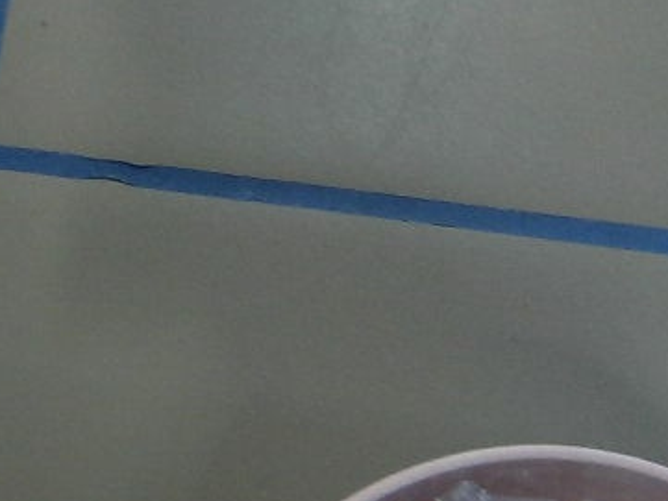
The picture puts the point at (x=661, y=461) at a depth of 33 centimeters.
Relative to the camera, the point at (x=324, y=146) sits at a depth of 34 centimeters.
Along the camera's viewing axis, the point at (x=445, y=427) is 33 centimeters out.
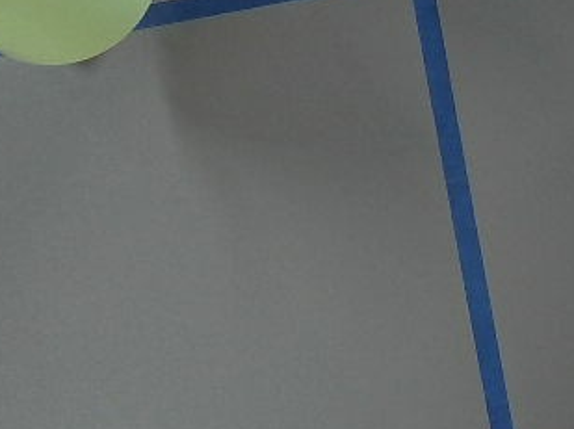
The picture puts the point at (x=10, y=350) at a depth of 39 centimeters.
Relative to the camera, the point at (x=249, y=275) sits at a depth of 38 centimeters.
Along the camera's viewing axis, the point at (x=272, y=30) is 37 centimeters out.
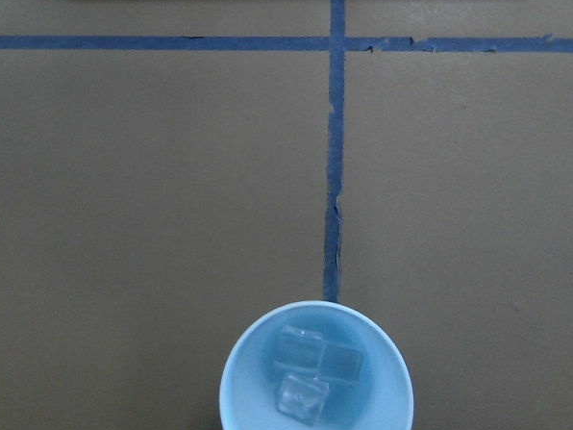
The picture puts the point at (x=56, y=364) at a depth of 27 centimeters.
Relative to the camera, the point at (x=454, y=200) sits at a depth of 27 centimeters.
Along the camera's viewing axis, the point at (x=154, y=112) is 29 centimeters out.
